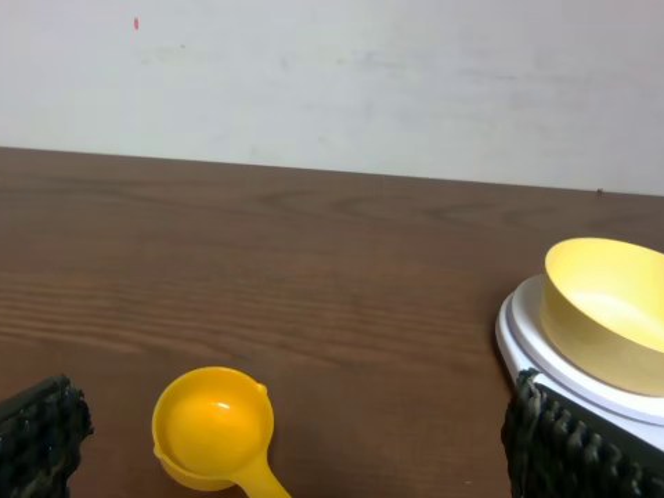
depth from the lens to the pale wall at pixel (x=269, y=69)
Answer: Roughly 53.9 cm.
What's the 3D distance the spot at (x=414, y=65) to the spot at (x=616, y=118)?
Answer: Roughly 27.3 cm.
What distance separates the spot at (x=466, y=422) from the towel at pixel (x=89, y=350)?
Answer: Not found.
